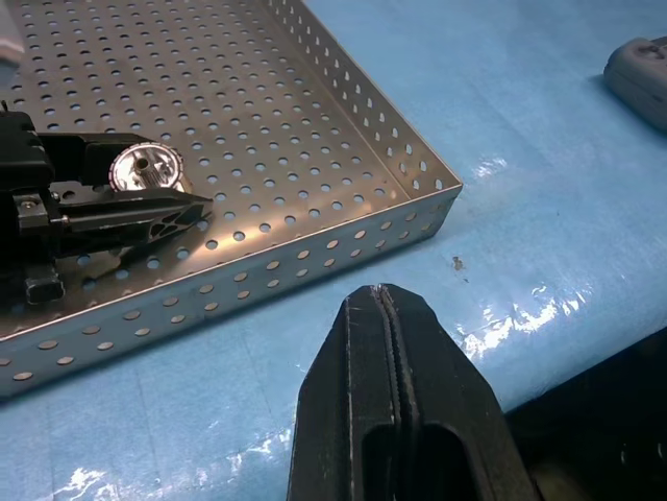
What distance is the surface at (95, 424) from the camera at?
182 millimetres

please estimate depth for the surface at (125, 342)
192 millimetres

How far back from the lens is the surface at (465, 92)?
342 millimetres

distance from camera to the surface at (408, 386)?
65 millimetres

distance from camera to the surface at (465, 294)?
233 millimetres

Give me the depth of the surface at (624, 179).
305 millimetres

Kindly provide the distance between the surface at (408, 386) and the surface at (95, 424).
174 millimetres

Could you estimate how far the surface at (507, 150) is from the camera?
307 millimetres

